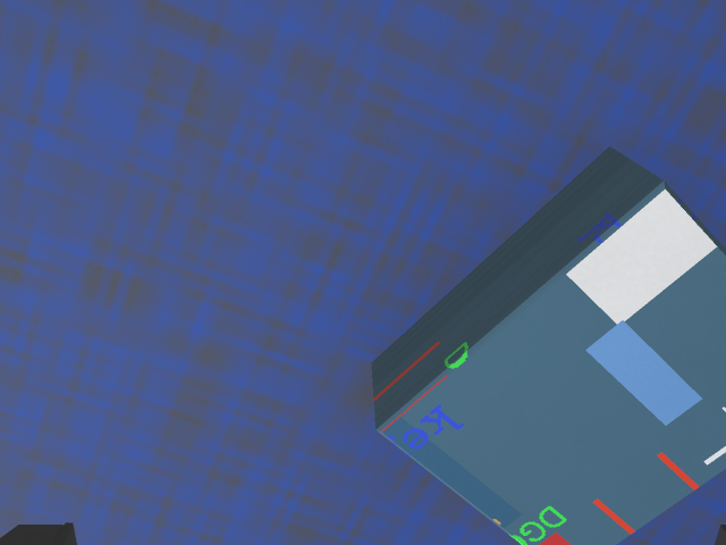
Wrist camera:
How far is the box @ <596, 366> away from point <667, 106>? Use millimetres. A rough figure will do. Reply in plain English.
Measured in 3D, the distance from the box @ <596, 366> to point <667, 106> is 50 millimeters.
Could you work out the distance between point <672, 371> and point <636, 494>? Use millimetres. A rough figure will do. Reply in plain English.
The straight-line distance between point <672, 371> and point <636, 494> is 27 millimeters.
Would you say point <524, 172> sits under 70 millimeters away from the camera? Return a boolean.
false
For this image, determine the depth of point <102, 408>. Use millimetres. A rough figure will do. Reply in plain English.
From where the picture was taken, point <102, 408> is about 150 millimeters away.
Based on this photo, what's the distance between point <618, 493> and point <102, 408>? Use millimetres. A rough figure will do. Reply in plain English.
The segment joining point <618, 493> and point <102, 408> has a length of 110 millimeters.
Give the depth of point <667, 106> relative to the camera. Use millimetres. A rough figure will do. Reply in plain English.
From the viewpoint of this photo, point <667, 106> is 126 millimeters away.
